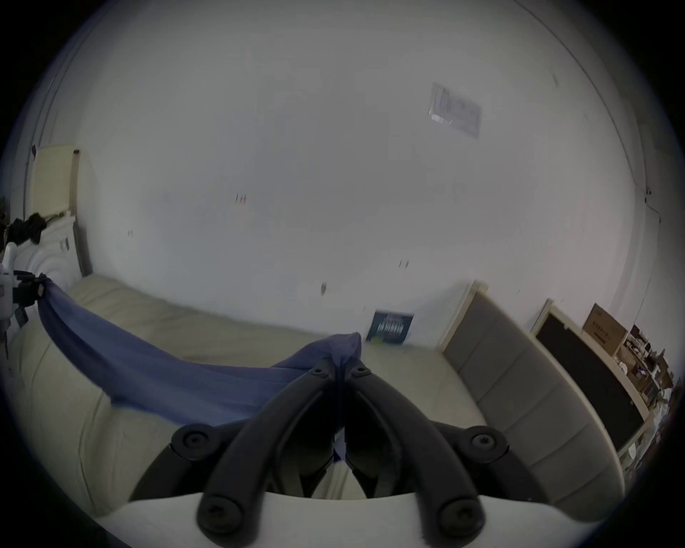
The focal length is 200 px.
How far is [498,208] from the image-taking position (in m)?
0.65

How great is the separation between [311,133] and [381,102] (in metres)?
0.26

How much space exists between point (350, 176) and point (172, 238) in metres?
0.74

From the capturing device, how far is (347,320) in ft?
2.69

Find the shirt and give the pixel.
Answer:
(156,373)

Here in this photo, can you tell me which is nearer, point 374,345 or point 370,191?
point 370,191

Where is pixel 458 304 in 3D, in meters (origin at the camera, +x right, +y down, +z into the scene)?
(0.519, 0.135, 0.805)

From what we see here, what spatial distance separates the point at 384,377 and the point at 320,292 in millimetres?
383

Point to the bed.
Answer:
(60, 426)

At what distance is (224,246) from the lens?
26.22 inches

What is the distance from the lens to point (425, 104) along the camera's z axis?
0.50 m

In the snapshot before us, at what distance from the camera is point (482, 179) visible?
1.988 feet

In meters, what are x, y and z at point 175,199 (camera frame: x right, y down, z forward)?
(-0.648, -0.288, 0.575)

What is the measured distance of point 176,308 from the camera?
66.0cm

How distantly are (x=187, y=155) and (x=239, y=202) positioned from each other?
0.31m

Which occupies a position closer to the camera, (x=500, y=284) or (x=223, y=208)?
(x=223, y=208)

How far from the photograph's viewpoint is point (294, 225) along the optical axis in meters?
0.66

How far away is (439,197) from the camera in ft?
2.09
